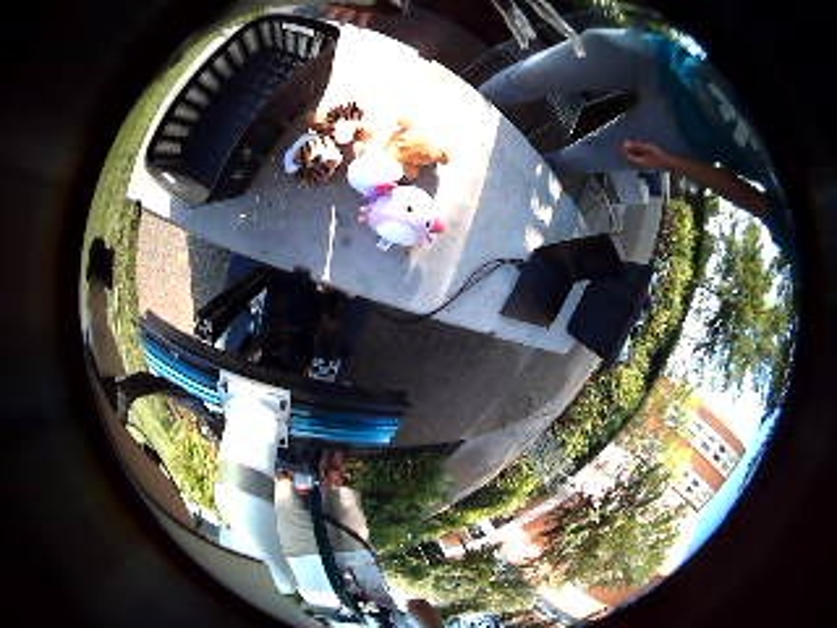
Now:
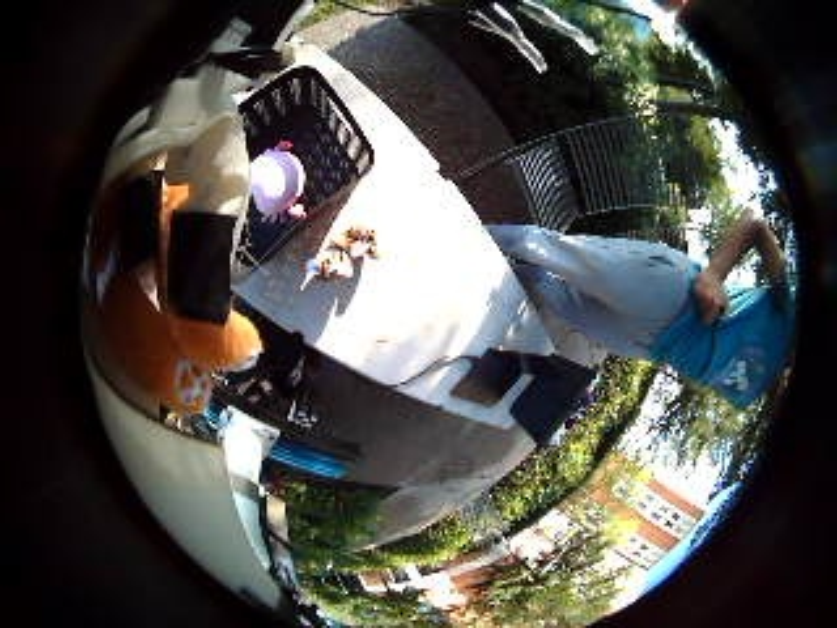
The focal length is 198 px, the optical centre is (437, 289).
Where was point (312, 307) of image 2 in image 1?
[309, 230]
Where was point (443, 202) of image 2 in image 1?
[432, 79]
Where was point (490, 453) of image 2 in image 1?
[551, 386]
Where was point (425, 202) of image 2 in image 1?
[411, 82]
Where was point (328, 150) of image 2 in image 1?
[286, 63]
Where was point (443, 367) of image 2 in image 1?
[485, 279]
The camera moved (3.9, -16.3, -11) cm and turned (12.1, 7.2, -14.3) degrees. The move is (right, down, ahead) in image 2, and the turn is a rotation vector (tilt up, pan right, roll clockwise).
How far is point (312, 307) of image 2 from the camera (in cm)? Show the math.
Match in image 1: (309, 230)
Lens distortion: too large to triangulate
Depth: about 44.7 cm
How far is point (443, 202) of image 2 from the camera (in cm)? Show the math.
Match in image 1: (432, 79)
Lens distortion: too large to triangulate
Depth: about 51.9 cm
